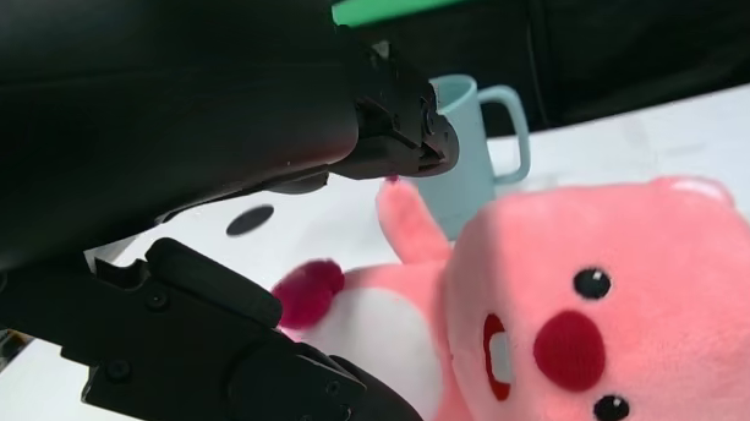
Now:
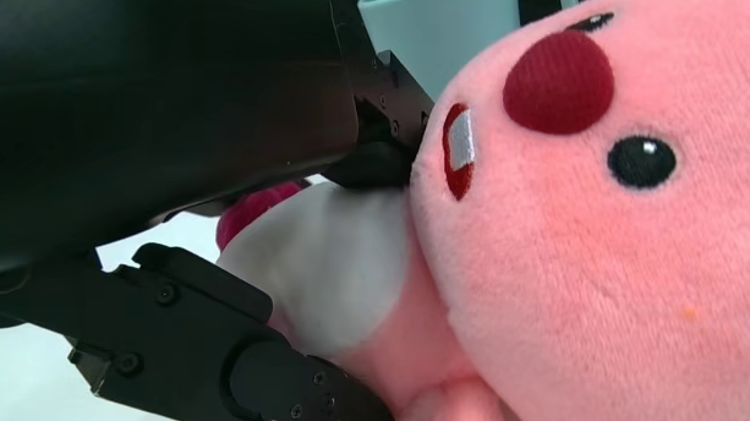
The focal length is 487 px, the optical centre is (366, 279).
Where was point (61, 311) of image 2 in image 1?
on the gripper
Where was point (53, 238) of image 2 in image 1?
on the gripper
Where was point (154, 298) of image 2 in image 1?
on the gripper
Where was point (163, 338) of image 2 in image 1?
on the gripper
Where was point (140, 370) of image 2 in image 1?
on the gripper
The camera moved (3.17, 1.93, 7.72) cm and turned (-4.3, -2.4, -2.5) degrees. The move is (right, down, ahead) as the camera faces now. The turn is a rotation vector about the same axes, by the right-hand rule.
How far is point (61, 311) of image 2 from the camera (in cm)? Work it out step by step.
Match in image 1: it moves with the camera, so can't triangulate
Depth by eye ≈ 7.1 cm
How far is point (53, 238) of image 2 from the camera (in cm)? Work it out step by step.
Match in image 1: it moves with the camera, so can't triangulate
Depth by eye ≈ 5.9 cm
